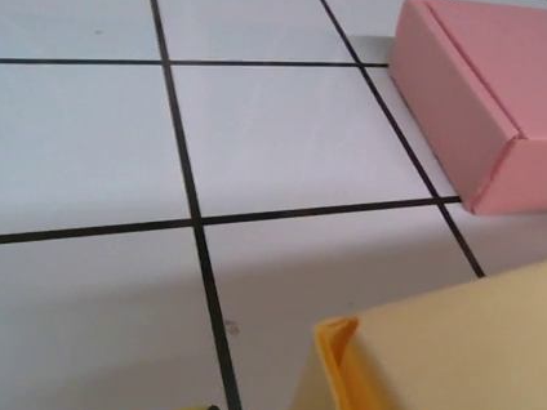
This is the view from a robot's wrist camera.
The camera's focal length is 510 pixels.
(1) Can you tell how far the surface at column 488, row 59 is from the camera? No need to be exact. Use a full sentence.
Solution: Looking through the camera, the surface at column 488, row 59 is about 21 centimeters away.
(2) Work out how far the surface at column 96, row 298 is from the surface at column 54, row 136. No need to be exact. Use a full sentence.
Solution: The distance of the surface at column 96, row 298 from the surface at column 54, row 136 is about 8 centimeters.
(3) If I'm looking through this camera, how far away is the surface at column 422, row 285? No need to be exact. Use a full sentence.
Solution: The surface at column 422, row 285 appears at a camera distance of 18 centimeters.
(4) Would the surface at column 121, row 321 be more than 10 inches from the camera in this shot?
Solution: nope
